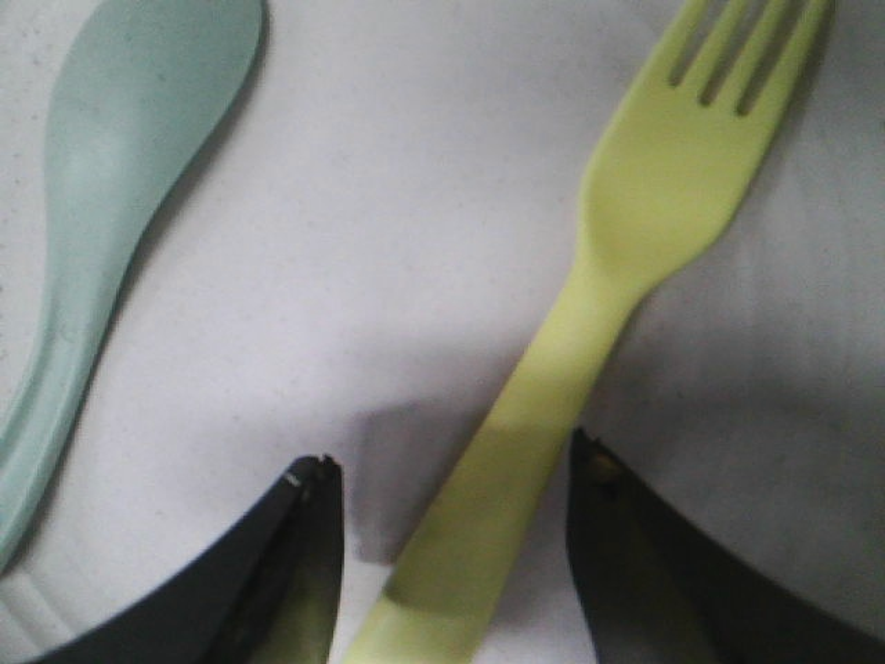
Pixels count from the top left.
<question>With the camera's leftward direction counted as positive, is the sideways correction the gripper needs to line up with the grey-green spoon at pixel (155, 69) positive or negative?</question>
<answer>positive</answer>
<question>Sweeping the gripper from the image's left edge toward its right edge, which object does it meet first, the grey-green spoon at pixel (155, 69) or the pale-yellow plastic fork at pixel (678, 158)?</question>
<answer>the grey-green spoon</answer>
